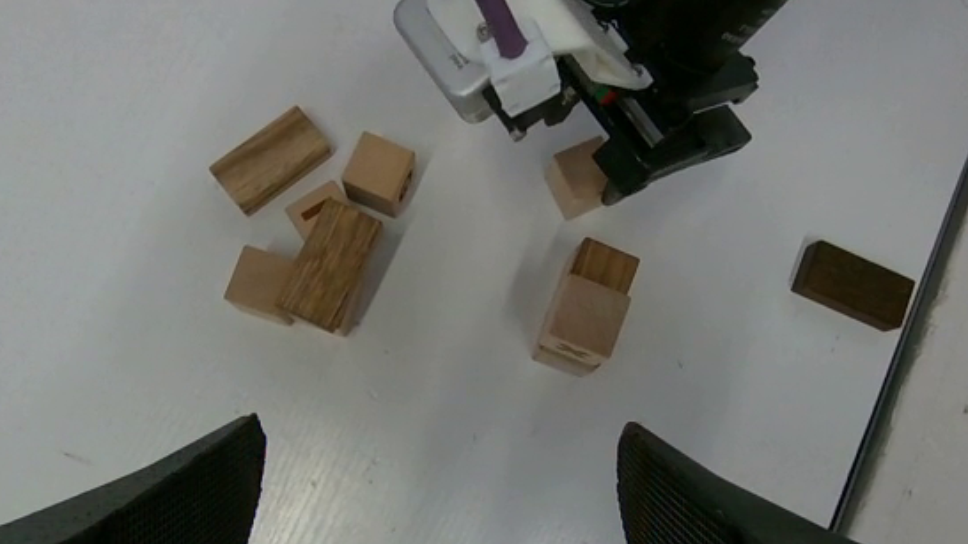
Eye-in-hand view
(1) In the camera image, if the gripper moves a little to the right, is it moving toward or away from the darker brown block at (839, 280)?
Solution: Toward.
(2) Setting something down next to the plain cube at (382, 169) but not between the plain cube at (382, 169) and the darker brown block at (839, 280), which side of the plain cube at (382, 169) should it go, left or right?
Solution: Left.
